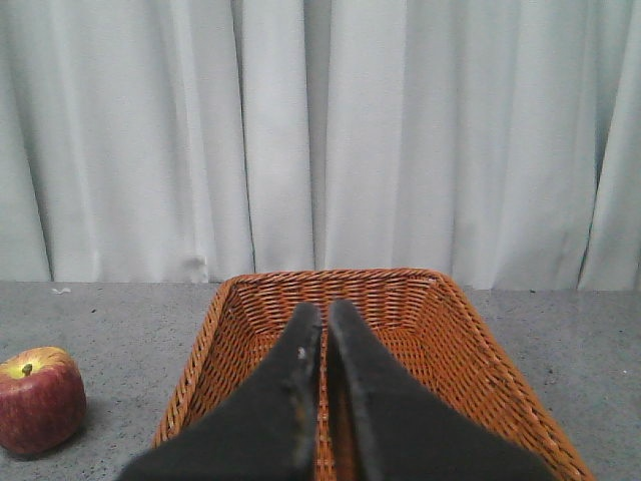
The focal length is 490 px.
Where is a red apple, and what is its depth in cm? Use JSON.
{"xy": [43, 401], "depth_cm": 35.4}
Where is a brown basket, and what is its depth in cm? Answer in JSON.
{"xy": [417, 311], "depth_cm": 52.4}
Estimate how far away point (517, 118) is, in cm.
58.1
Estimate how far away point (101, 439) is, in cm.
38.9
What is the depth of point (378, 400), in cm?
7.0
